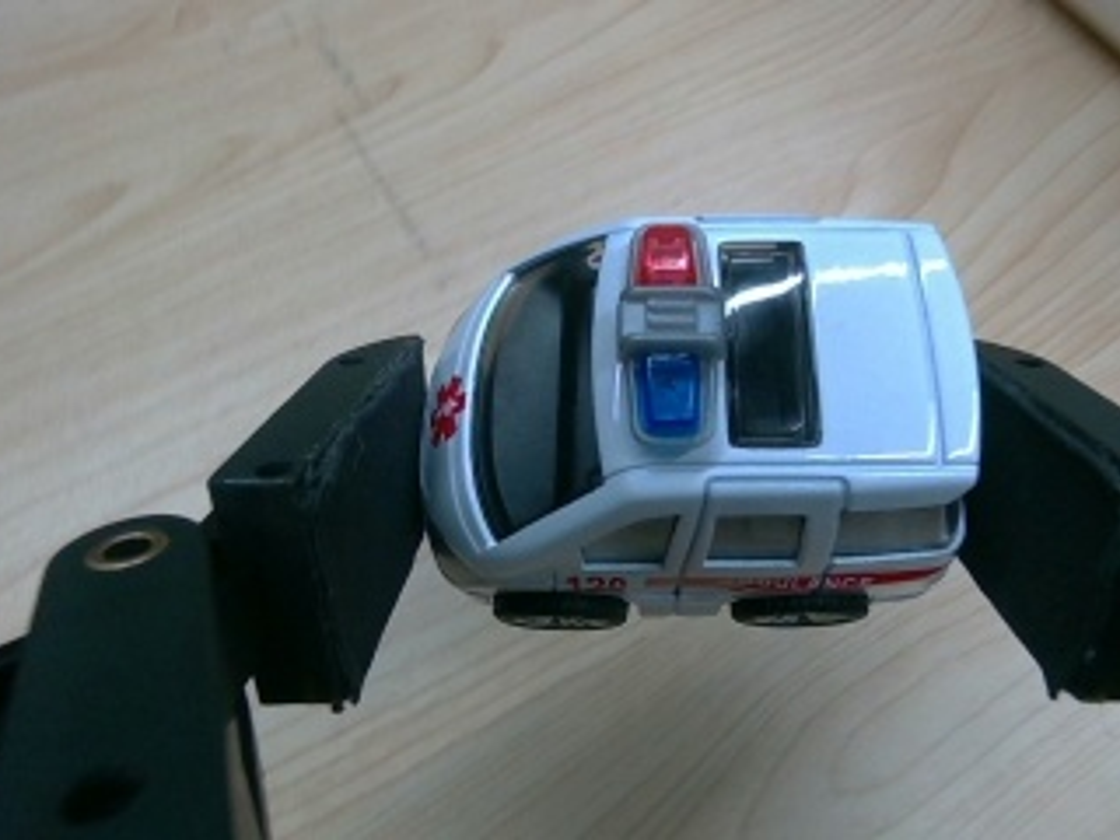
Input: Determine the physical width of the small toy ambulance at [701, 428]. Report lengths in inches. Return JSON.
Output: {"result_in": 2.6}
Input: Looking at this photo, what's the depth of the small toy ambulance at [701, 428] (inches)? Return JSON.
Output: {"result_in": 3.2}
